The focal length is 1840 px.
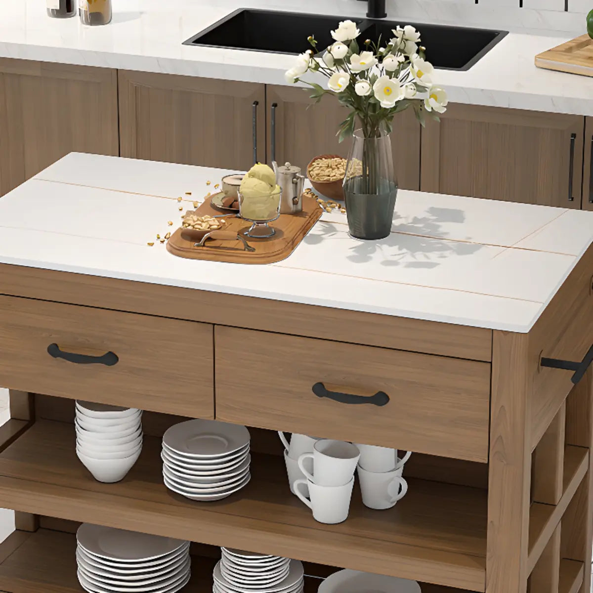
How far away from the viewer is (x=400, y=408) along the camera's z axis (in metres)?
3.54

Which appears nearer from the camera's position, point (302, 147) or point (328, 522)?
point (328, 522)

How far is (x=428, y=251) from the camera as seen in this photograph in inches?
152

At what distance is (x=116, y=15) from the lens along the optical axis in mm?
6910

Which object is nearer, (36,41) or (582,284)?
(582,284)

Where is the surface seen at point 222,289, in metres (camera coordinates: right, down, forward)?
(-0.15, -0.01, 3.59)

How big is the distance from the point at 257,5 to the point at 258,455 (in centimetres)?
311

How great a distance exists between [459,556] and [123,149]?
10.3 feet

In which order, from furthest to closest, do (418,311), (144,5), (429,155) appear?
(144,5) → (429,155) → (418,311)

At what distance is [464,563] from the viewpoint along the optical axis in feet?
12.1

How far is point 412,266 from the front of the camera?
12.3 feet

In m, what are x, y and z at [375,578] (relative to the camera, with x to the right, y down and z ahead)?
(0.19, 0.66, 4.33)

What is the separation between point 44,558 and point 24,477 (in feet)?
1.74

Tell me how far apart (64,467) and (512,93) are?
205cm

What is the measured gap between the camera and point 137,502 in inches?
159

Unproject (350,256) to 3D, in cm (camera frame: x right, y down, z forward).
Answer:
(11, -8, 383)

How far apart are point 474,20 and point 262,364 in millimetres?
3347

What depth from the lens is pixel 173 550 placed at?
429cm

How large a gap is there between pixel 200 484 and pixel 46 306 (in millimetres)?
535

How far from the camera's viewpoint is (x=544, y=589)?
415cm

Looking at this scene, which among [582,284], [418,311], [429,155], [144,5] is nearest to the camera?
[418,311]

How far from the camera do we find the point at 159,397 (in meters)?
3.80

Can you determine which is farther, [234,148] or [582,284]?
[234,148]
